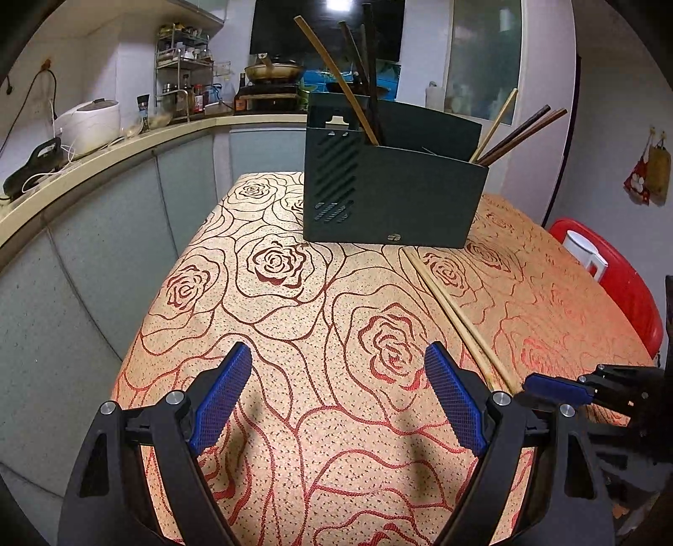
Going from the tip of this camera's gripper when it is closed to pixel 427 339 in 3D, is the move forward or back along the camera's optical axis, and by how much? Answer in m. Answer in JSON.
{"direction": "forward", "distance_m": 0.059}

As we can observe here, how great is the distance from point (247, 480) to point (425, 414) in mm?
112

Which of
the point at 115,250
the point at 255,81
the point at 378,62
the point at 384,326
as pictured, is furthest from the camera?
the point at 378,62

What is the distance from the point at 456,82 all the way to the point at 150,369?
1725 millimetres

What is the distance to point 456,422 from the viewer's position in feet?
0.243

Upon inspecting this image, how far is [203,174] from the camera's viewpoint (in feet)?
3.021

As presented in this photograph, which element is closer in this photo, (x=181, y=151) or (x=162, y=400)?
(x=162, y=400)

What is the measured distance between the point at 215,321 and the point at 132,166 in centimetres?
61.6

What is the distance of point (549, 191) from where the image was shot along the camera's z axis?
0.800 m

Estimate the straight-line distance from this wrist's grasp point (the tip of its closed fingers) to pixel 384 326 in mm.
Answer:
78

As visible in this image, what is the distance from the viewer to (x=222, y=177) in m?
1.058

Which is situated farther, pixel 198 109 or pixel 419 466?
pixel 198 109

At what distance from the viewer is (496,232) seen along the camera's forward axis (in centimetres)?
37.3

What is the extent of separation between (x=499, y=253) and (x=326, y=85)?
3.913 ft

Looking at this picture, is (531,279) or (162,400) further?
(531,279)

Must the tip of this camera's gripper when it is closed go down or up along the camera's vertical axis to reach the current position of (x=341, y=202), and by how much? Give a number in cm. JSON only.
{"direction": "up", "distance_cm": 11.4}

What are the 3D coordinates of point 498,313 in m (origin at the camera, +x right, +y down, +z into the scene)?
(0.159, 0.034, 0.217)

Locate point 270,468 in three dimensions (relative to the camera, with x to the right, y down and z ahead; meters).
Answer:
(-0.035, 0.101, 0.108)

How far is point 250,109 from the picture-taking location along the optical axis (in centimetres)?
118.6

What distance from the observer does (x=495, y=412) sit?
0.064 meters

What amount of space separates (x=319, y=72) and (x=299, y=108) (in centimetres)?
45.9

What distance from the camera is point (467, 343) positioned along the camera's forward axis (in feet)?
0.615

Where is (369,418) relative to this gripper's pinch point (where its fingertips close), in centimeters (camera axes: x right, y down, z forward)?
(2.0, 4.9, 0.7)

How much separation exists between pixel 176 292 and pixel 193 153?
0.864 metres

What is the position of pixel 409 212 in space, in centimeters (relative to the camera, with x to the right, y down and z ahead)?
(8.1, -7.4, 27.4)

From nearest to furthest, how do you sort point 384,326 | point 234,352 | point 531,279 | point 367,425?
point 234,352 < point 367,425 < point 384,326 < point 531,279

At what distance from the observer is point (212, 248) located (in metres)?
0.266
